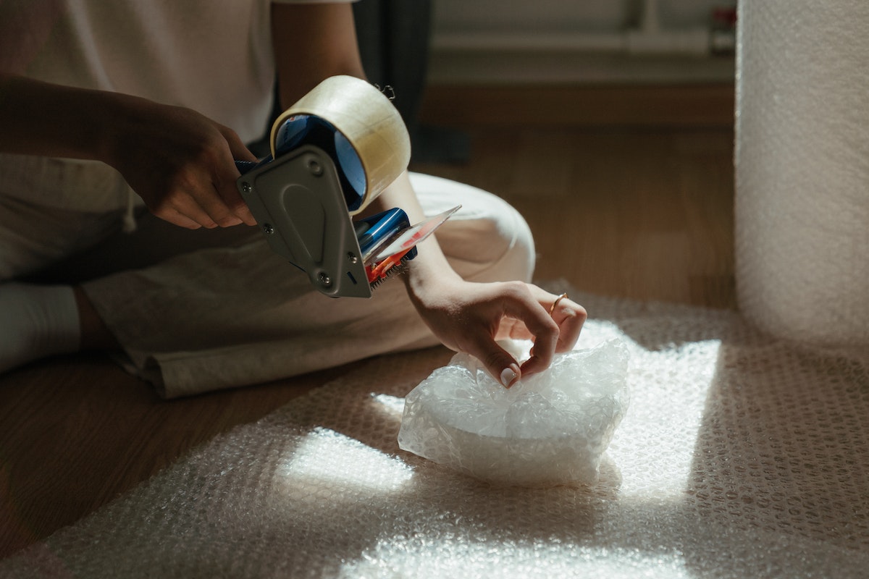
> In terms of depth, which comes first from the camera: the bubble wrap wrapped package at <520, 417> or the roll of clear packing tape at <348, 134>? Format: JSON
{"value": "roll of clear packing tape"}
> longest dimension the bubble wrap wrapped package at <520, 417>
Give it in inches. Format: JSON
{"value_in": 7.5}
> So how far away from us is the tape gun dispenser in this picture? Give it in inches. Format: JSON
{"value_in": 37.2}
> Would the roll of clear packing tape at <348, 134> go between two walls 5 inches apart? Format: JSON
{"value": true}
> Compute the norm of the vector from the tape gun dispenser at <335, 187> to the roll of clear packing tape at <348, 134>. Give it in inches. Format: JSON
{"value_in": 1.7}
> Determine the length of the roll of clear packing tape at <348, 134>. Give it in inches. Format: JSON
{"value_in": 3.6}
